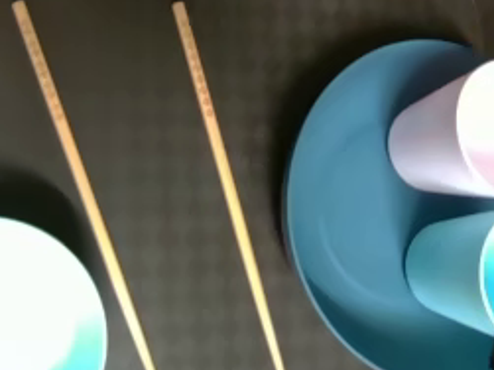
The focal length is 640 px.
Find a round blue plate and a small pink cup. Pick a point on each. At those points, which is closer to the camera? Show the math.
Round blue plate: at (357, 213), depth ≈ 40.1 cm
Small pink cup: at (479, 136), depth ≈ 36.2 cm
Comparison: 36.2 < 40.1
Closer: small pink cup
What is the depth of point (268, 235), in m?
0.39
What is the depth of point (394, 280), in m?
0.40
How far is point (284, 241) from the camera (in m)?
0.39
